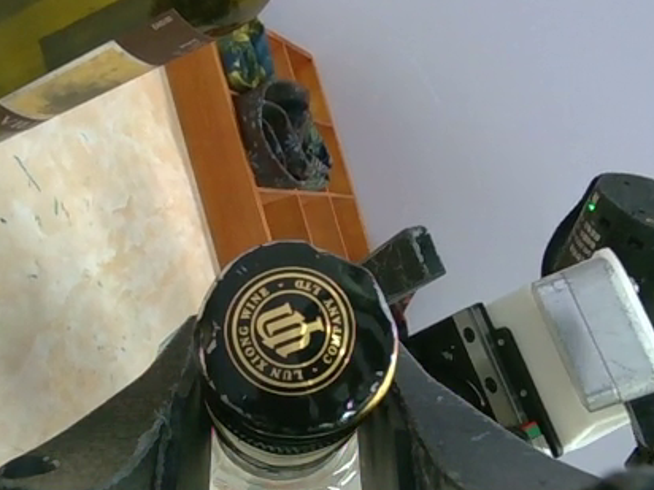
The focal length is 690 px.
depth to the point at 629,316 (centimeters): 20.5
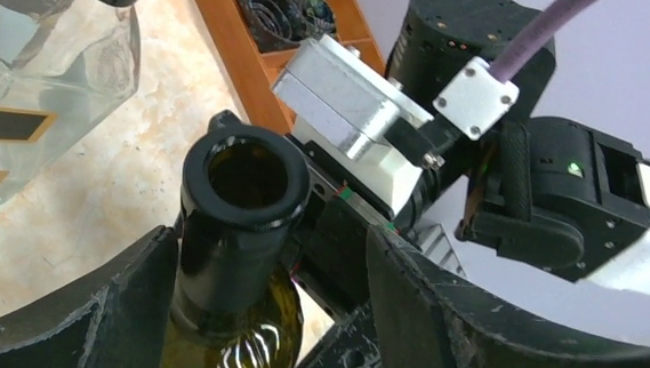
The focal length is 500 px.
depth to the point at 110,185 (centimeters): 39.9
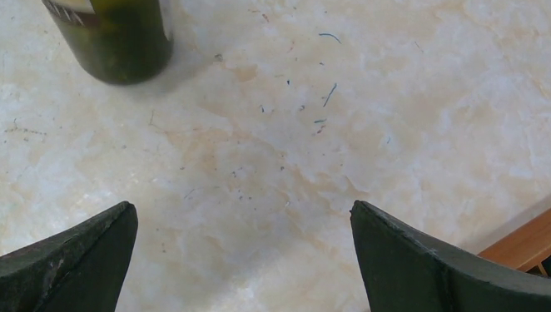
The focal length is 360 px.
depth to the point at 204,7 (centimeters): 31.4
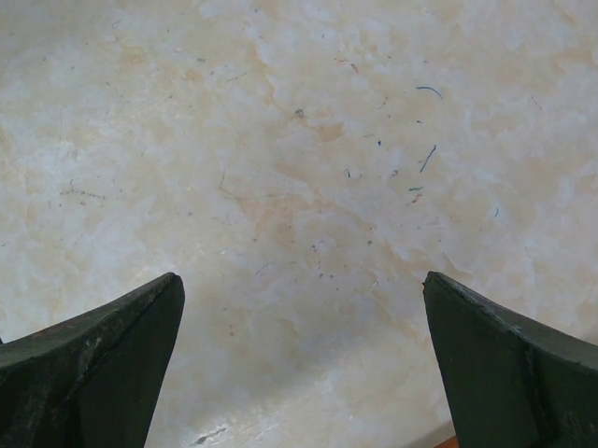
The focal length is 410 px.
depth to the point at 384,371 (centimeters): 28.6
